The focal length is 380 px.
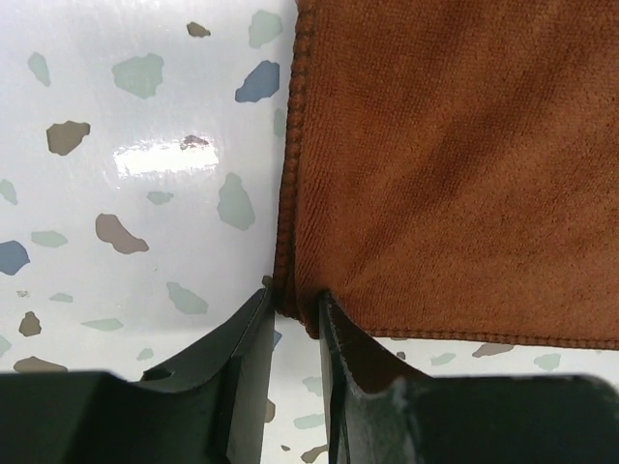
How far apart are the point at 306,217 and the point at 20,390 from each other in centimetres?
10.0

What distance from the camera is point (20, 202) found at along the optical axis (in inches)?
4.89

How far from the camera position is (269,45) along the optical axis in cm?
10.8

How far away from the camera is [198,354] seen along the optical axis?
0.084m

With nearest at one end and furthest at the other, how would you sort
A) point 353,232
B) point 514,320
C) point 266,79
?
point 266,79
point 353,232
point 514,320

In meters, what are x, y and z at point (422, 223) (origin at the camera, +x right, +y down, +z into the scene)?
(0.039, -0.004, 0.137)

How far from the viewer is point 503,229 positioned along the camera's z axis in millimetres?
141

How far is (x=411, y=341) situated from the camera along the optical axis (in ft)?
0.557

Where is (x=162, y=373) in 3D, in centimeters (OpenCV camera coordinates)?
(-2.9, 2.6, 7.1)

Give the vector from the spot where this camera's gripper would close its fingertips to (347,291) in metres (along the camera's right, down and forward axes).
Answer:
(0.021, -0.002, 0.001)

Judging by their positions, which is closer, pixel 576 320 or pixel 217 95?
pixel 217 95

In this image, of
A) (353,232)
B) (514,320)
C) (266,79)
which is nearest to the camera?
(266,79)

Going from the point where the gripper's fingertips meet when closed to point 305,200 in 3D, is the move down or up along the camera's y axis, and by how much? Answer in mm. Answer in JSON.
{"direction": "up", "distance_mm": 36}

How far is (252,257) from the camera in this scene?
14.2 cm

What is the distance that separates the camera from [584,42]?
112 mm

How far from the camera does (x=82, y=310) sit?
0.147 m

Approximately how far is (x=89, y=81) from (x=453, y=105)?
11.0cm

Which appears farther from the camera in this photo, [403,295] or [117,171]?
[403,295]

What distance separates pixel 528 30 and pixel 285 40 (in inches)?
2.82

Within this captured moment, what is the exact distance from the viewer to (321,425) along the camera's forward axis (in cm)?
19.4

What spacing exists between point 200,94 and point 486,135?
0.304 feet

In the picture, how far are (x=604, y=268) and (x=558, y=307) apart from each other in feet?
0.080

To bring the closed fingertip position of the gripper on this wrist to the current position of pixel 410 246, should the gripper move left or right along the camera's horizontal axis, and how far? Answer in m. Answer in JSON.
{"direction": "right", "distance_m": 0.044}

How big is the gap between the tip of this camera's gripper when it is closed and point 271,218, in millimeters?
34

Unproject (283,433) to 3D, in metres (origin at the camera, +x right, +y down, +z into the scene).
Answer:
(-0.017, 0.103, 0.195)

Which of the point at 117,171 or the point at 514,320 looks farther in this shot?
the point at 514,320

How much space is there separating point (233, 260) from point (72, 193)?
5.8 centimetres
